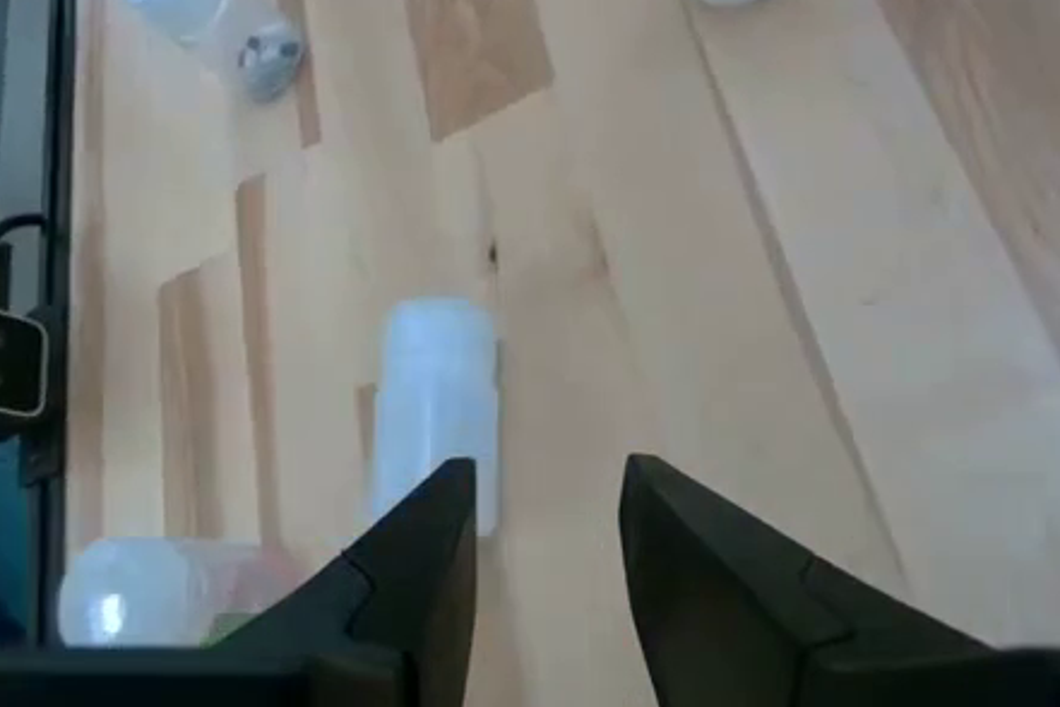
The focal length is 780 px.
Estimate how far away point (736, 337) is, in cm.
19.7
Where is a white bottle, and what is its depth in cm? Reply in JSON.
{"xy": [431, 390], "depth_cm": 21.4}
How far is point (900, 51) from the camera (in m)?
0.197
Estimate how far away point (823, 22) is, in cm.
20.9
